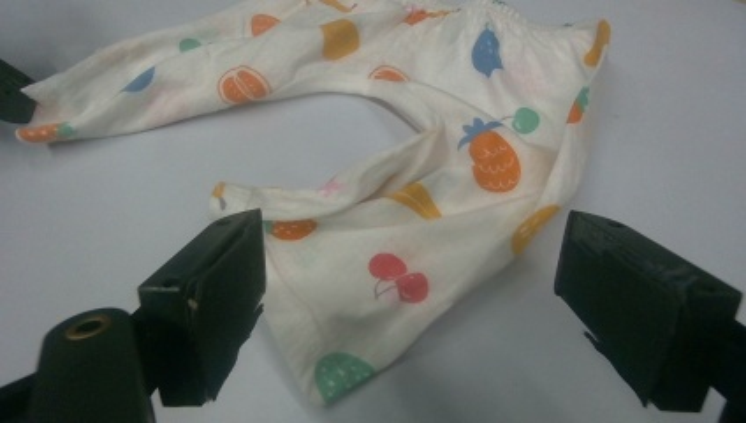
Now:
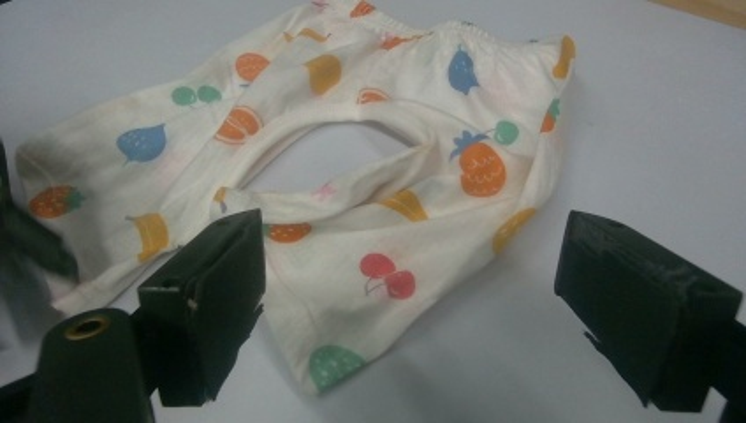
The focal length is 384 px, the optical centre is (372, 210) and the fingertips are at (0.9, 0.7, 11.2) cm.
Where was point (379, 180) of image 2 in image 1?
[386, 171]
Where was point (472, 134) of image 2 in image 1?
[484, 122]
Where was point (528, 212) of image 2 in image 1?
[550, 210]
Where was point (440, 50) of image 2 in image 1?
[466, 28]
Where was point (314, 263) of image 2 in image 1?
[319, 263]
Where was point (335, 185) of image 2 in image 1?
[341, 180]
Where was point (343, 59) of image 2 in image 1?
[362, 27]
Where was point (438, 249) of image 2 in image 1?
[453, 249]
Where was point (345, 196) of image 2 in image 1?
[352, 190]
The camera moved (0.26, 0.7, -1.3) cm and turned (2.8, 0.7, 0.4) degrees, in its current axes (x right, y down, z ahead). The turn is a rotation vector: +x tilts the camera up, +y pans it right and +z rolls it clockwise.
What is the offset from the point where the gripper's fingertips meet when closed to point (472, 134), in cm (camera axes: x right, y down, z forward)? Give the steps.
Same point in image 1: (484, 122)
Lens distortion: small
Without the rotation = (484, 122) rotated by (-2.8, -0.7, -0.4) degrees = (477, 141)
Parallax in y = 141 − 134 = 7 px, too small to triangulate
Depth by eye ≈ 21.3 cm
Right of the camera = (x − centre x) × depth / focal length = (472 − 372) × 21.3 / 384 = 5.5 cm
Down from the camera = (y − centre y) × depth / focal length = (134 − 210) × 21.3 / 384 = -4.2 cm
From the fingertips = (right, down, depth) − fingertips = (5.5, -4.2, 21.3) − (0.9, 0.7, 11.2) = (4.6, -4.9, 10.1) cm
Would closing now pinch that exact spot? no
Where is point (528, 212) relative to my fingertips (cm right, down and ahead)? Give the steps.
Same point in image 1: (550, 210)
Lens distortion: small
Without the rotation = (550, 210) rotated by (-2.8, -0.7, -0.4) degrees = (545, 228)
Parallax in x = 545 − 528 = 17 px
Pixels from centre = 545 − 372 = 173 px
Depth = (focal length × move right − pixels from centre × move ahead) / parallax = (384 × 0.26 − 173 × (-1.3)) / 17 = (99.84 − (-224.9)) / 17 = 324.74 / 17 = 19.1 cm
Right of the camera = (x − centre x) × depth / focal length = (528 − 372) × 19.1 / 384 = 7.8 cm
Down from the camera = (y − centre y) × depth / focal length = (212 − 210) × 19.1 / 384 = 0.1 cm
From the fingertips = (right, down, depth) − fingertips = (7.8, 0.1, 19.1) − (0.9, 0.7, 11.2) = (6.9, -0.6, 7.9) cm
Would closing now pinch that exact spot? no
